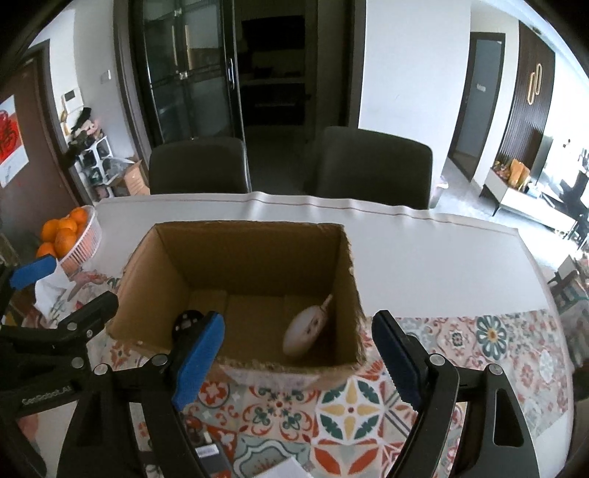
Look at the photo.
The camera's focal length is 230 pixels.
1. I need to know: is the spot at (153, 118) nearer the camera than the spot at (151, 176) is?
No
2. I want to know how far the spot at (221, 192) is from the camera. Report lengths in metres. A rough figure will do.
Approximately 0.59 metres
3. please estimate depth for the spot at (407, 170)
Report lengths in metres. A rough figure will do.
Approximately 0.60 metres
4. I'd like the distance from the camera to the spot at (309, 269). Report lengths in metres. A rough figure will do.
Approximately 0.28 metres
5. the spot at (186, 160) or the spot at (267, 230) nearer to camera
The spot at (267, 230)
6. How much is the distance from the spot at (267, 230) to the spot at (186, 160), in metres? A rough figure will do.
Approximately 0.51 metres
